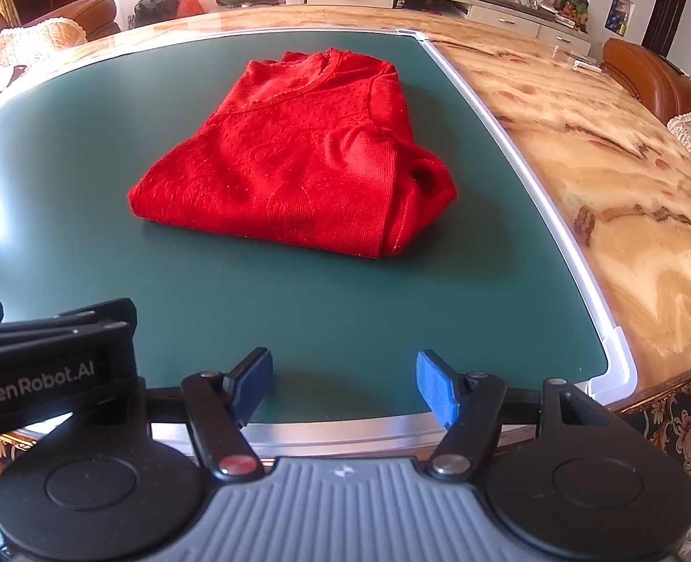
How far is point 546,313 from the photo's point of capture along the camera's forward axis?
197 millimetres

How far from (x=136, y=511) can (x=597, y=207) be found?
0.383 meters

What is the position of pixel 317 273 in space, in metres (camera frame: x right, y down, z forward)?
(-0.016, -0.004, 0.203)

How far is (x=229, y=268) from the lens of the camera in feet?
0.661

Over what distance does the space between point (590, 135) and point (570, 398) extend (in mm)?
466

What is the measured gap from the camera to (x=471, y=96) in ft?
1.164

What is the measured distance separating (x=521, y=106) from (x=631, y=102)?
457mm

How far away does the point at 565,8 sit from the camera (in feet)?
5.121

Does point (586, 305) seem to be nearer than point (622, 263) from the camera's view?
Yes

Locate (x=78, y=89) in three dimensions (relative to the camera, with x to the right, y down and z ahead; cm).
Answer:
(-40.1, -28.7, 37.6)

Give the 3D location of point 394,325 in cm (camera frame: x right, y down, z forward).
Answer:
(2.6, 2.3, 18.7)

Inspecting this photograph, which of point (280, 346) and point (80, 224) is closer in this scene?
point (280, 346)

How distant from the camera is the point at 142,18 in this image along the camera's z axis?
1.487 m

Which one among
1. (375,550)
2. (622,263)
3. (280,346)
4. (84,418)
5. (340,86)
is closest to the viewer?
(375,550)

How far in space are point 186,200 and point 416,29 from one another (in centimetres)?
61.3

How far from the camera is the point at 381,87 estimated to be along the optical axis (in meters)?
0.281

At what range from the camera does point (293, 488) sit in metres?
0.052

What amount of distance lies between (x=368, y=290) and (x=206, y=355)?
0.093 m

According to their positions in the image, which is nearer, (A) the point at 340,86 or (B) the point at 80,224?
(B) the point at 80,224

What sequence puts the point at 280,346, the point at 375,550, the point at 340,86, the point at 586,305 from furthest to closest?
the point at 340,86, the point at 586,305, the point at 280,346, the point at 375,550

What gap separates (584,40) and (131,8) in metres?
2.953

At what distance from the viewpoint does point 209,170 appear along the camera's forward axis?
8.27 inches

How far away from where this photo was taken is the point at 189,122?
296 mm
